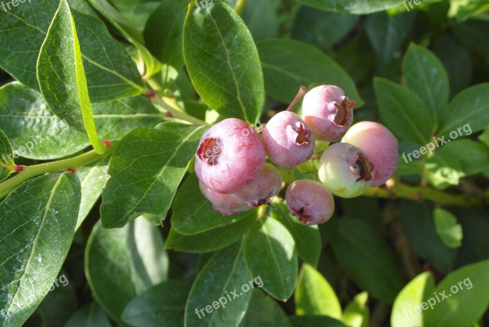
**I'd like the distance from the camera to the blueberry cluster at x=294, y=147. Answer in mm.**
123 mm

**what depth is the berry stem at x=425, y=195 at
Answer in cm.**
18.0 cm

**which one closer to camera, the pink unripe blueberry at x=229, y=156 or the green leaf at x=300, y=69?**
the pink unripe blueberry

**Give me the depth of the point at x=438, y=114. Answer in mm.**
185 mm

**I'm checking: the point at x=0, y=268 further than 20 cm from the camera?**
no

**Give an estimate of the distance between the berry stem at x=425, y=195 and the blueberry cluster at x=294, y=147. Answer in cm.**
6.8 cm

